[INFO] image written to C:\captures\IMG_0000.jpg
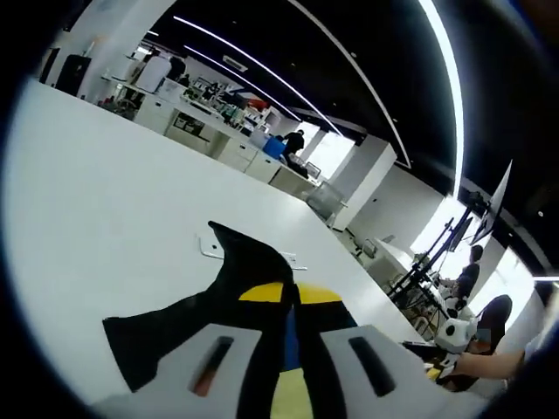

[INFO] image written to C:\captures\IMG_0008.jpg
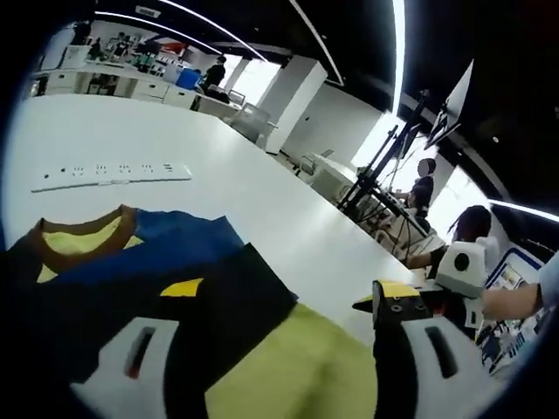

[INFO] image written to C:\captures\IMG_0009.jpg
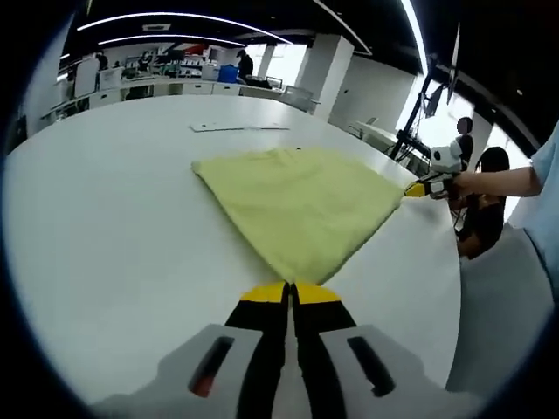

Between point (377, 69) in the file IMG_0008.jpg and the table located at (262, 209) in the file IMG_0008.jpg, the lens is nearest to the table located at (262, 209) in the file IMG_0008.jpg.
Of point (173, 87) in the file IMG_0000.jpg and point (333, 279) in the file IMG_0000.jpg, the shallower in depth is point (333, 279) in the file IMG_0000.jpg.
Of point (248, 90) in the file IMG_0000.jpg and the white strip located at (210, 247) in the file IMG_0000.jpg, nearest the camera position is the white strip located at (210, 247) in the file IMG_0000.jpg.
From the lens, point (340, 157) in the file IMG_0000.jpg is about 5.2 meters away.
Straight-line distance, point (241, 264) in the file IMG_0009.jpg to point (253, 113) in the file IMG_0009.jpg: 0.6 meters.
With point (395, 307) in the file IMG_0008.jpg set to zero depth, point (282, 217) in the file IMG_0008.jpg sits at 0.3 meters.
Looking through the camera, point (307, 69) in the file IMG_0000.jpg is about 3.3 meters away.
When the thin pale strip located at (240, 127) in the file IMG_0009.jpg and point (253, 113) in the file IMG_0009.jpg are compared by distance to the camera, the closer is the thin pale strip located at (240, 127) in the file IMG_0009.jpg.
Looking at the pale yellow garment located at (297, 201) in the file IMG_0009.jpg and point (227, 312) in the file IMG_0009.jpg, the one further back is the pale yellow garment located at (297, 201) in the file IMG_0009.jpg.
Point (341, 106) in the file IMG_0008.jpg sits 4.3 meters from the camera.
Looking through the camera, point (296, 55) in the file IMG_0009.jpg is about 4.3 meters away.
